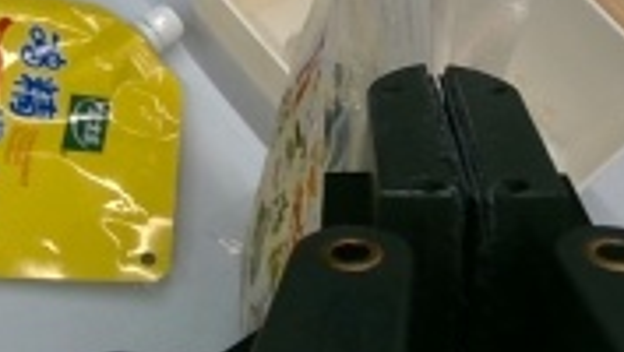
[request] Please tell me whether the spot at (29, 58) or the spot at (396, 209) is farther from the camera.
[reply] The spot at (29, 58)
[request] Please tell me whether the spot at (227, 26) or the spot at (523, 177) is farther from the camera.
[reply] The spot at (227, 26)
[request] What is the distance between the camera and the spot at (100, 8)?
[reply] Around 0.399 m
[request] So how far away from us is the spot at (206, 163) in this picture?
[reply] Around 0.389 m
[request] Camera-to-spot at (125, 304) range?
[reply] Around 0.353 m
